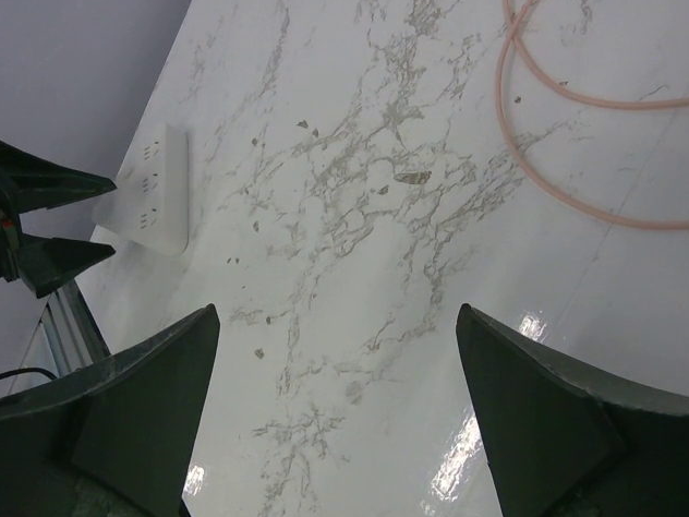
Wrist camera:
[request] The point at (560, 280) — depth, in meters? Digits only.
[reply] 0.196
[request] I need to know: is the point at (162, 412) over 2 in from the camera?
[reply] yes
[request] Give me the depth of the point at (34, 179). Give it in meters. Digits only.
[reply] 0.351
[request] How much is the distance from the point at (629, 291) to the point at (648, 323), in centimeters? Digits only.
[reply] 1.4
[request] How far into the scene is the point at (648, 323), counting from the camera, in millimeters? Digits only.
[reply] 171
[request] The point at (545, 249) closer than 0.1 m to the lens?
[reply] no
